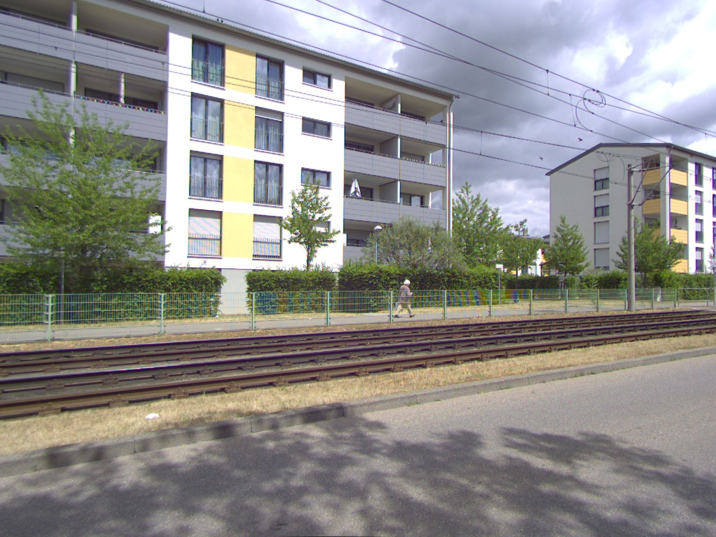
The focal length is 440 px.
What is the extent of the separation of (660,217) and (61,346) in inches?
1916

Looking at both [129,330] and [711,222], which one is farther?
[711,222]

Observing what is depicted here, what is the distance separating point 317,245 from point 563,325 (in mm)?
13486

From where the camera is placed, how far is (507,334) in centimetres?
1205

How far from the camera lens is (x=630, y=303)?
23.9 meters

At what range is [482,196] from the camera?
3490cm

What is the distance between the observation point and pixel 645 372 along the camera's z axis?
6933mm

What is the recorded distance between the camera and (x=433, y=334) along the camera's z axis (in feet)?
40.9

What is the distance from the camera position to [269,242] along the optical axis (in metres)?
23.2

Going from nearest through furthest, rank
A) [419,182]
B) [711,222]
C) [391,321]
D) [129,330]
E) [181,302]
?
[129,330] → [391,321] → [181,302] → [419,182] → [711,222]

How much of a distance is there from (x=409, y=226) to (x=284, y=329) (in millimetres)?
12362

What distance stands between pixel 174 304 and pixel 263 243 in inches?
291

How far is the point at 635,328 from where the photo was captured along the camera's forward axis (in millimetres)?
14935

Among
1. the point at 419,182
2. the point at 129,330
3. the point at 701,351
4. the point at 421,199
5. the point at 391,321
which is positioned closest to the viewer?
the point at 701,351

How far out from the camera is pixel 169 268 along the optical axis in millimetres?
16719

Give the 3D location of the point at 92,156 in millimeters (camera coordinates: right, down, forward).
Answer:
(-9871, -4005, 15879)

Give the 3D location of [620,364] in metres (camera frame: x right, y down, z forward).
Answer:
(4.33, 1.54, 7.52)

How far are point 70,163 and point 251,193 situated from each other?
8.35m

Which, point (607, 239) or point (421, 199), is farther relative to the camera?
point (607, 239)

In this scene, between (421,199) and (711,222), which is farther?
(711,222)

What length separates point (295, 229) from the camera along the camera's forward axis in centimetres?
2388

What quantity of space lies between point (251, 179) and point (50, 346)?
14610 mm

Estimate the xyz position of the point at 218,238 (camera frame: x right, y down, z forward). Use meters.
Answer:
(-7.04, -1.45, 21.78)
